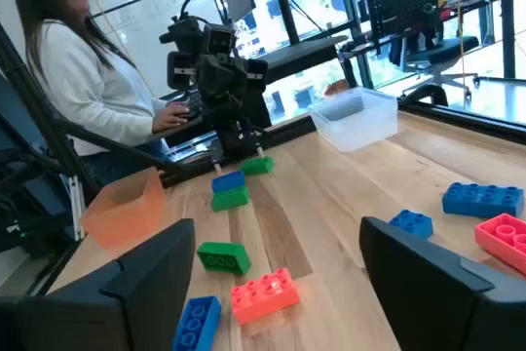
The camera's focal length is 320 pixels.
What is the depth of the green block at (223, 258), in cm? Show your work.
Physical size ≈ 3.6 cm
Edge pixels: (222, 271), (225, 243)
Size in the image = √((225 - 222)² + (271 - 243)²) = 28 px
Distance = focal length × physical size / size in the image = 320 × 3.6 / 28 = 41.1 cm
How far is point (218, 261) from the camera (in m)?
0.392
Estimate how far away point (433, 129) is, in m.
0.549
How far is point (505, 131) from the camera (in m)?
0.446
